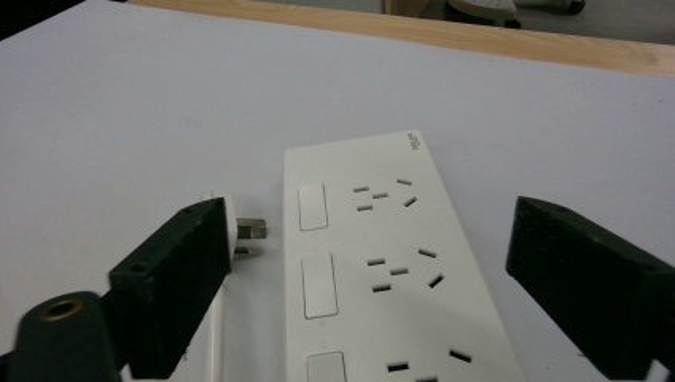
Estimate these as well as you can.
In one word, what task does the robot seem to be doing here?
Plugging
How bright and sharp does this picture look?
It's rather dim and a little soft, though the main objects are still easy to make out.
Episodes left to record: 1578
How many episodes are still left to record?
There are 1578 episodes left to record.
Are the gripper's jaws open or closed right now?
The jaws are open, with a wide gap between them.
From where this photo was taken, how far away is the power strip near 382,263, in mm? Tell me briefly.
Somewhere near 154 millimetres.
